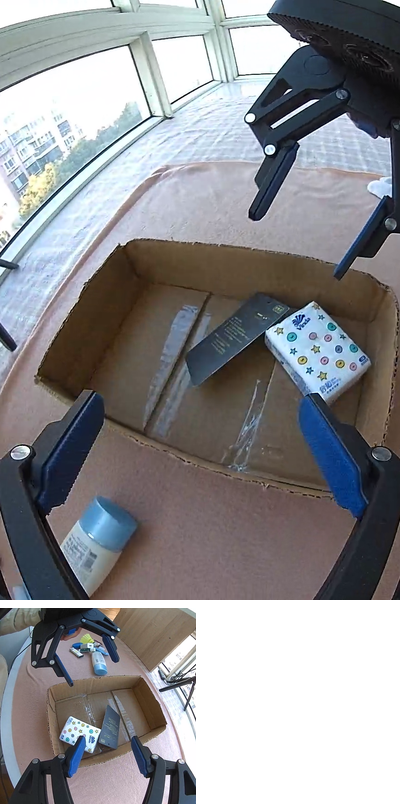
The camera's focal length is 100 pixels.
Need depth of the box at pixel [147, 698] from the camera. In m, please. Just the number.
=> 0.254
From the camera, how far is the tissue pack at pixel [76, 731]? In m, please. Just the number.
=> 0.181
the point at [74, 781] or the point at [120, 712] nearer to camera
=> point at [74, 781]
Ranking the point at [73, 645] and the point at [156, 713] by distance from the camera, which comes out farther?
=> point at [73, 645]
how far away is the bottle at pixel [98, 662] from the camera in this shot
In m, please. Just the number.
=> 0.300
From the camera, how far is the point at [114, 730]? In m, please. Just the number.
=> 0.220
